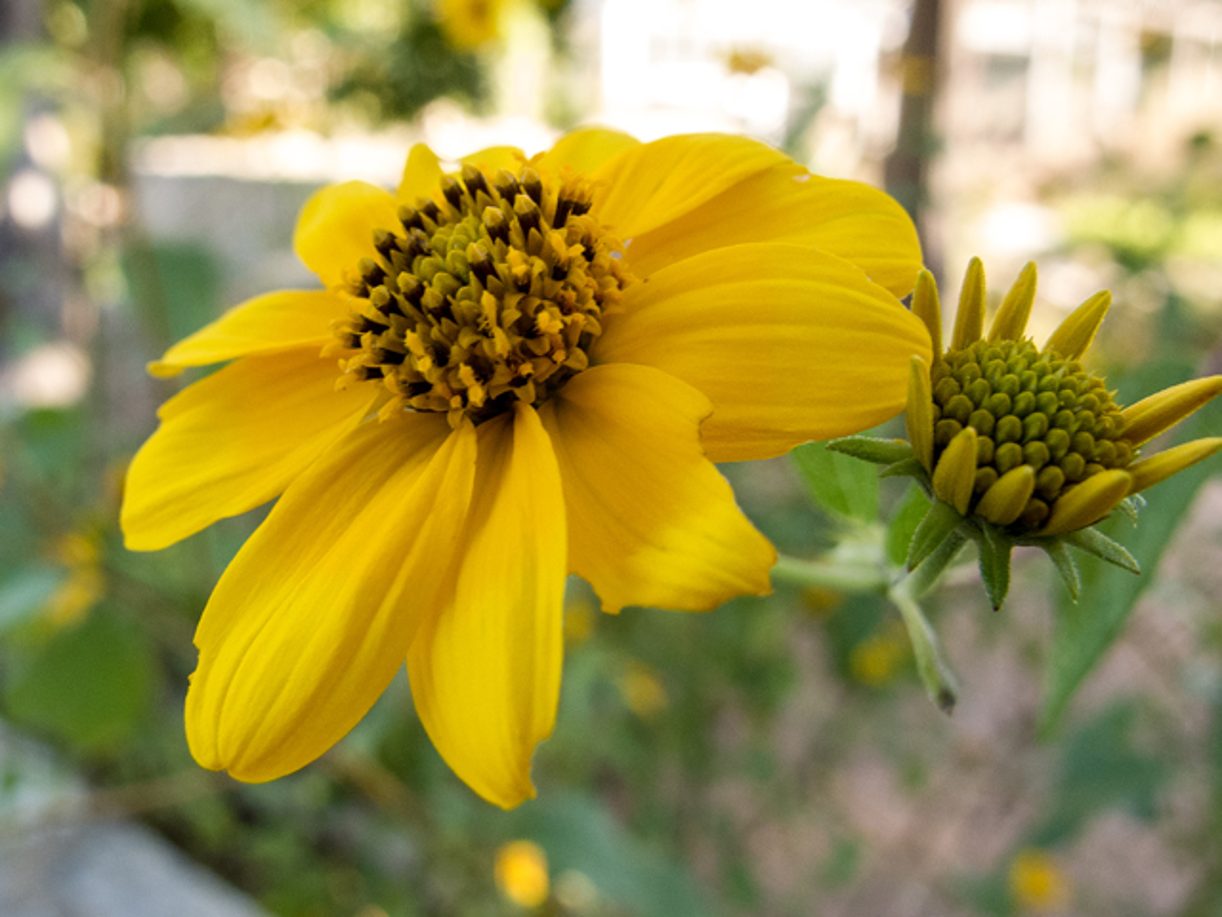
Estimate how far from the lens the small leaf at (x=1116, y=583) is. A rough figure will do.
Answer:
It's roughly 0.07 m from the lens.
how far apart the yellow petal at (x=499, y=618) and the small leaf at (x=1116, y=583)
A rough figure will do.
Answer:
It comes to 0.04 m.
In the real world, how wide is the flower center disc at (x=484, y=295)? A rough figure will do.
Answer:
0.02 m or so.
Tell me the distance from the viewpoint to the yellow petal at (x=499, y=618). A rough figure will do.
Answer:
0.05 m from the camera.
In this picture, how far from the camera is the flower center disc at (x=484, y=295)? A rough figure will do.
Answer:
It's roughly 0.07 m from the lens.
